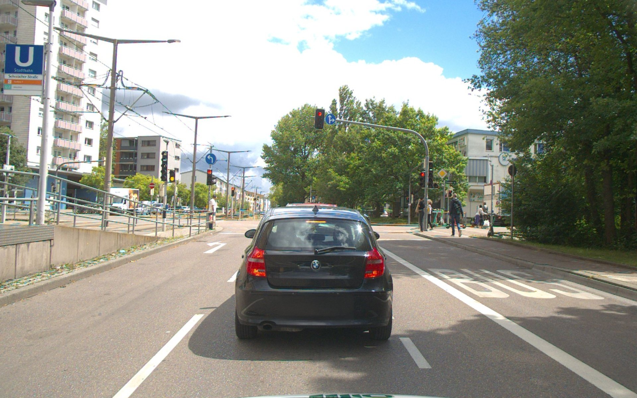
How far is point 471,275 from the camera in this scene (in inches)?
453

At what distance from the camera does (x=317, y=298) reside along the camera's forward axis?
5.24m

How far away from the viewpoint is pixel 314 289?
17.3ft

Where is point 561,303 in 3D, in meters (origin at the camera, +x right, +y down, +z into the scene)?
(3.71, 1.60, 8.34)

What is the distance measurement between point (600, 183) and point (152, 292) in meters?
18.3

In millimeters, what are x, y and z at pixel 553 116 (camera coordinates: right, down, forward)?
(6489, -2122, 15124)

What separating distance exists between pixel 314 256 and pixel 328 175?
65.3 meters

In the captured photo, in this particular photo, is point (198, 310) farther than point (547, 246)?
No

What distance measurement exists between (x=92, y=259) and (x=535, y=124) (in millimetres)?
11466

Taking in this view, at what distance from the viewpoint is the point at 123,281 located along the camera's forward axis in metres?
9.97

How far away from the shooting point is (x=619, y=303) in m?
8.44

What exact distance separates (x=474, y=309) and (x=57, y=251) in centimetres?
771

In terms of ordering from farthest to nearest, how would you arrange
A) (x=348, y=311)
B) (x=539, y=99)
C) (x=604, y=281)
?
(x=539, y=99)
(x=604, y=281)
(x=348, y=311)

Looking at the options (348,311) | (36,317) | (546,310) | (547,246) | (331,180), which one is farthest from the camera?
(331,180)

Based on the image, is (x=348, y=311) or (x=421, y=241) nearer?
(x=348, y=311)

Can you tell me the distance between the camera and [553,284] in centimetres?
1042

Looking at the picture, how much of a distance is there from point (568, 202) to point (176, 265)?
14.8m

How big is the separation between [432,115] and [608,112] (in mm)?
49349

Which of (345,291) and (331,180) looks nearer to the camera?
(345,291)

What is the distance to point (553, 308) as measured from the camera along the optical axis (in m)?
7.83

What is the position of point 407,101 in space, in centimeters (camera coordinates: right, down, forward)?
(1127, -1197, 7174)

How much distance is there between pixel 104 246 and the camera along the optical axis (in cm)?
1255

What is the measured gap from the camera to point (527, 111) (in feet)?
48.8
